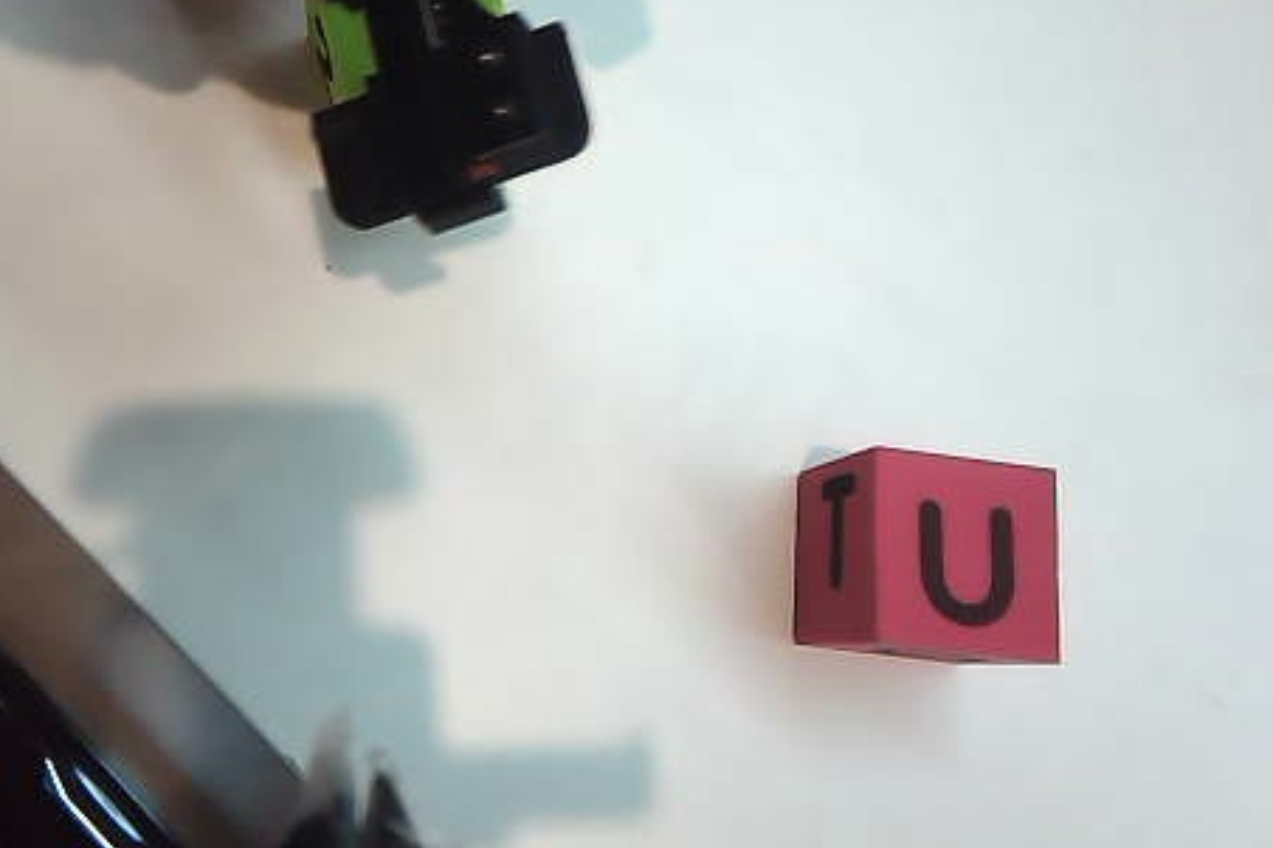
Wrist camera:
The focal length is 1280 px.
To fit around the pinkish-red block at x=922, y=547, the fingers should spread 0.069m.
